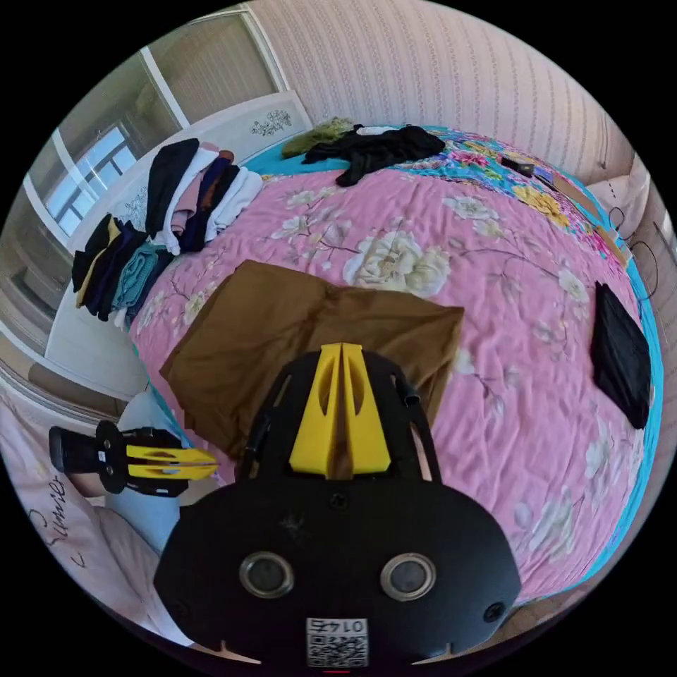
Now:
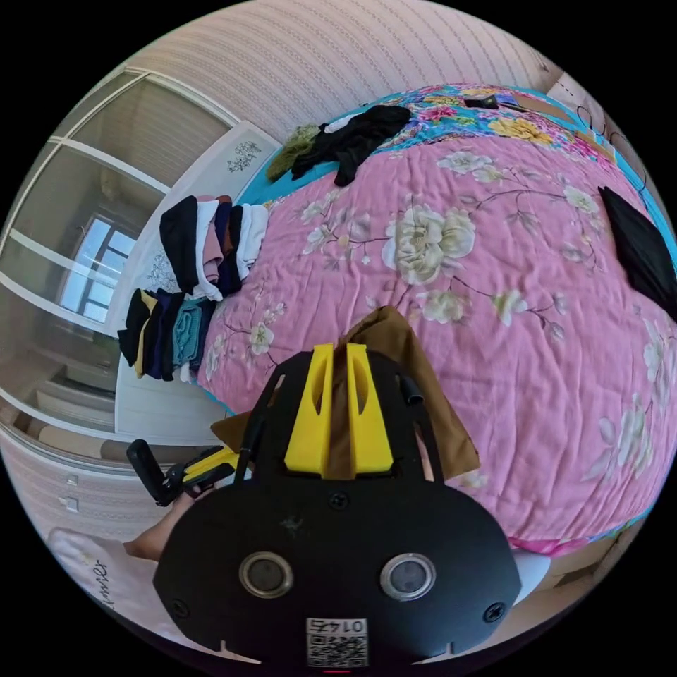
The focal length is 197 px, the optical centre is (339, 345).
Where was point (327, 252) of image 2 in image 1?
[293, 244]
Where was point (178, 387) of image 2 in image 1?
[111, 330]
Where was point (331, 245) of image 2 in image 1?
[301, 239]
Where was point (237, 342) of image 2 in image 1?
[174, 304]
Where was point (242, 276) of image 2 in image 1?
[208, 238]
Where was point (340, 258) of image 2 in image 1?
[303, 255]
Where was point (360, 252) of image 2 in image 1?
[324, 256]
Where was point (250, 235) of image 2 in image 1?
[233, 200]
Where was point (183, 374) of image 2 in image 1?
[118, 318]
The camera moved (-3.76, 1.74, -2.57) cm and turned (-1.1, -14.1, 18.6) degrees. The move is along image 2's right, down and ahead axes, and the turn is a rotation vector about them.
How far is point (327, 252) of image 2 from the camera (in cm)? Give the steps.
In image 1: (293, 244)
Lens distortion: too large to triangulate
Depth ≈ 41.2 cm
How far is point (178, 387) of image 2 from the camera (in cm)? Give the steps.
In image 1: (111, 330)
Lens distortion: too large to triangulate
Depth ≈ 109.1 cm
